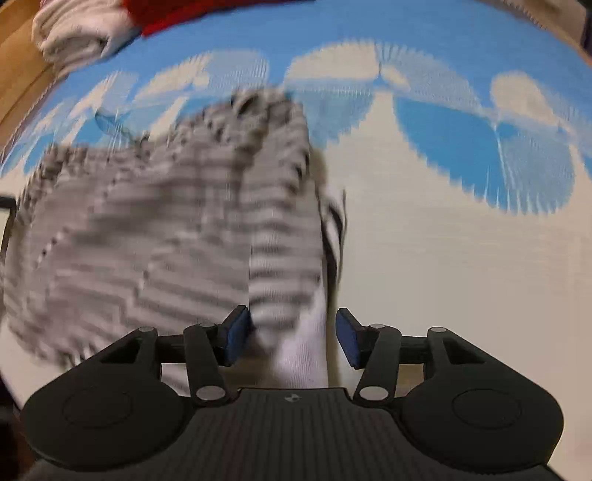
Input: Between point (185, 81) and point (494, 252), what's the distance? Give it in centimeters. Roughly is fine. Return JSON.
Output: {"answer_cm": 49}
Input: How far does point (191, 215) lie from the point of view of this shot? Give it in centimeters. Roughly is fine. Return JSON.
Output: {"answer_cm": 19}
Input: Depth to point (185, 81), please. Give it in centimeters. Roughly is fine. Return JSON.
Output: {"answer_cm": 38}
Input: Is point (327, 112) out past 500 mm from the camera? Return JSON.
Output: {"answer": false}
